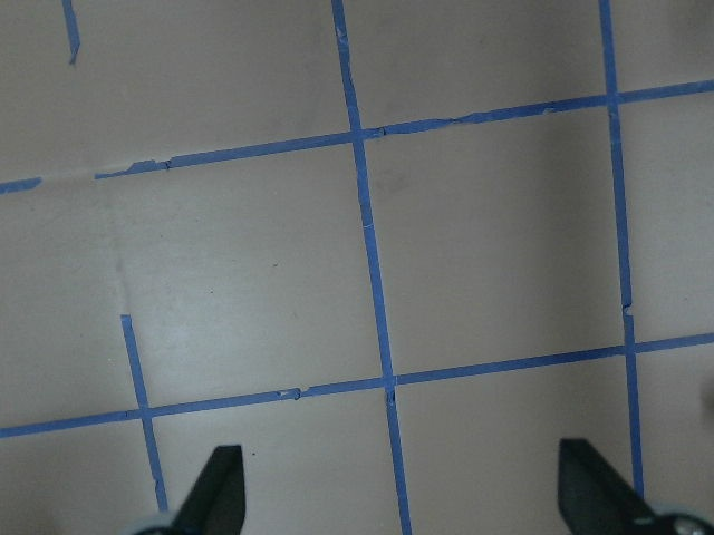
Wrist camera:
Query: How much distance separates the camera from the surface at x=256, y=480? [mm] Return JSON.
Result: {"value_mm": 528}
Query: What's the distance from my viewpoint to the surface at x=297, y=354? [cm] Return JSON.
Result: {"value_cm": 51.0}
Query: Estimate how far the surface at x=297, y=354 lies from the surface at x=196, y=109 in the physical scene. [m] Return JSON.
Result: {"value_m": 0.252}
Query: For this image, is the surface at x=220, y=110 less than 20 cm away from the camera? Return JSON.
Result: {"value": false}
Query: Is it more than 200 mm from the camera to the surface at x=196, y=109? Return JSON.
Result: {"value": true}
